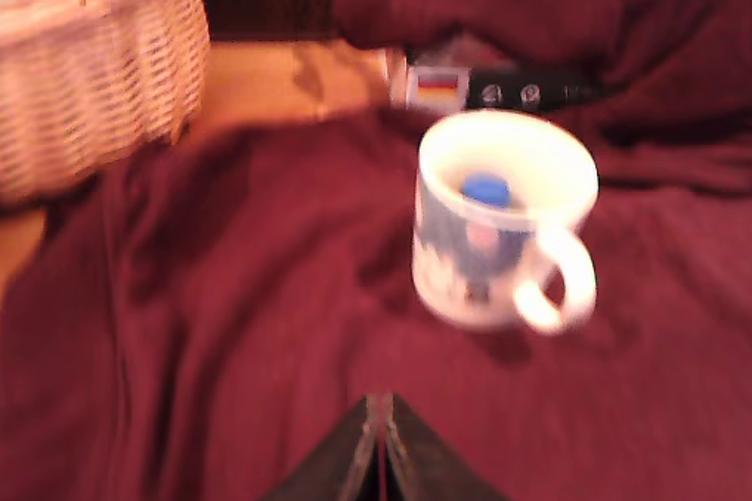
If the red cloth near (207, 311) stays put, which way does the white coffee cup go to reach it, right or left?
=> left
So the gripper opens to 10 centimeters. Is the white coffee cup narrow enough for it? Answer yes or no.
=> yes
